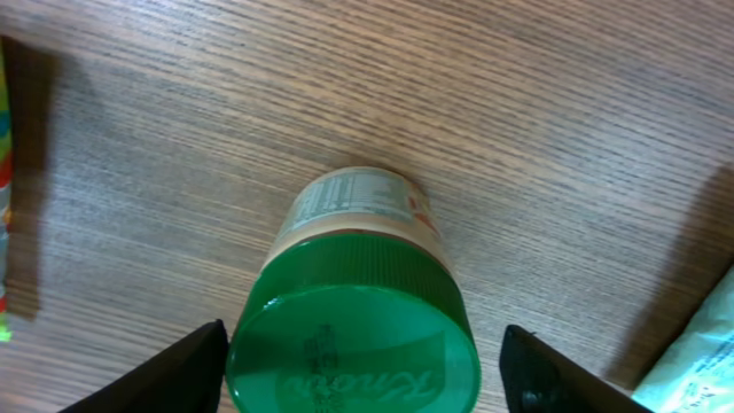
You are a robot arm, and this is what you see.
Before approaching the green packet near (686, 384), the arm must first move 6.1 inches right and 3.2 inches down.
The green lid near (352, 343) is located 0.4 inches from the end effector's fingertips.
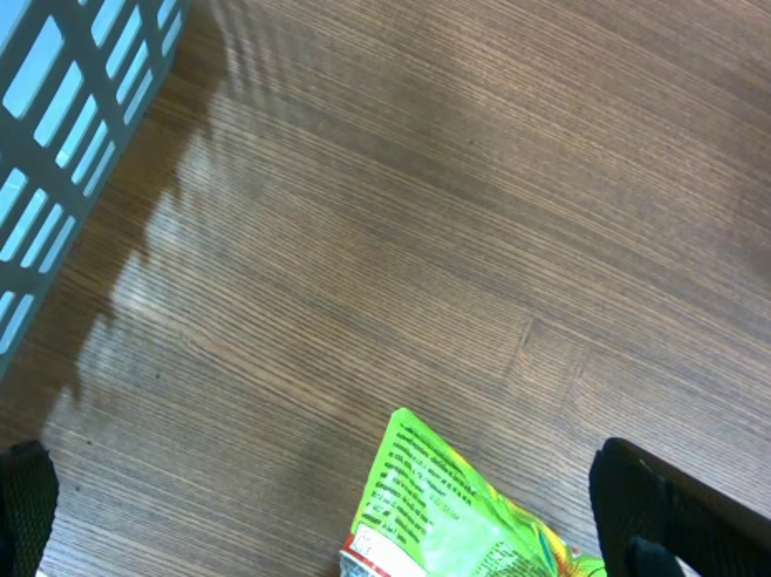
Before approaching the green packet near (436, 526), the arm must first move 2.0 inches right and 5.5 inches down.
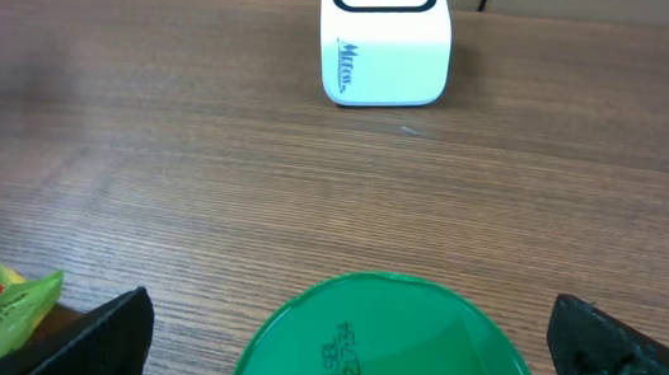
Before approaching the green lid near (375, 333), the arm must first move 0.2 inches right and 0.2 inches down.
